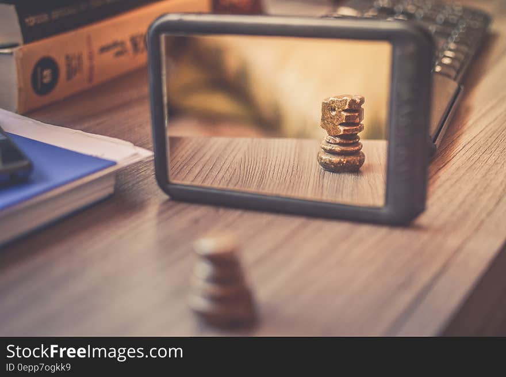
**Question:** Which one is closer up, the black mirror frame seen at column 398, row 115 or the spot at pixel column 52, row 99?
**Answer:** The black mirror frame seen at column 398, row 115

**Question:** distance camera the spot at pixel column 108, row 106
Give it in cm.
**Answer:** 74.5cm

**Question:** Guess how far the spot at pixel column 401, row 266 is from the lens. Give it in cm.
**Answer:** 49.8cm

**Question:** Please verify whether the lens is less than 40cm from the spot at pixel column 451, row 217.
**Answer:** No

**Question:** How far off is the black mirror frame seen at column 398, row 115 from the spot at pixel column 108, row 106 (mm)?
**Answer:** 312mm

